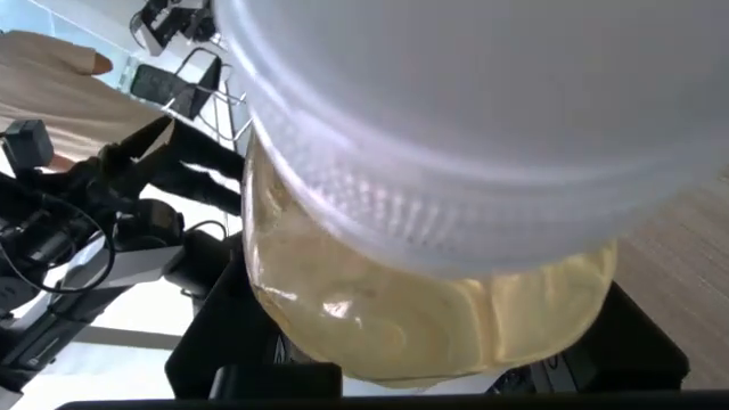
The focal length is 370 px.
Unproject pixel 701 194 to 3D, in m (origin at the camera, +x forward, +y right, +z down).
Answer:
(0.291, 0.266, -0.007)

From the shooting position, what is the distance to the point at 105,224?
446 mm

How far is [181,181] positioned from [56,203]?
0.440 feet

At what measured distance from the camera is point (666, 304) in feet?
0.923

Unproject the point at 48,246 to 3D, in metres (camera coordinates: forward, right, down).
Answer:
(0.422, -0.361, 0.049)

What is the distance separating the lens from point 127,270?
46.4 centimetres

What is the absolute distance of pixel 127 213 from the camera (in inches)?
18.06

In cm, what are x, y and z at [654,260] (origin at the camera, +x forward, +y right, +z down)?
(29.7, 23.4, 4.6)

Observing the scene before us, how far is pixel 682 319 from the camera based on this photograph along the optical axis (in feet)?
0.891

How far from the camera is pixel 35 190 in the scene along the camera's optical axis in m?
0.410

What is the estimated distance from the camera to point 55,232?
16.63 inches

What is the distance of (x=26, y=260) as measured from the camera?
41.3cm

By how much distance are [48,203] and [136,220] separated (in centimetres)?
8.8

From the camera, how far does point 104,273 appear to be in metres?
0.452

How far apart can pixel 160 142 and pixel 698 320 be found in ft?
1.892

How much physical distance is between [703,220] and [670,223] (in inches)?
0.78
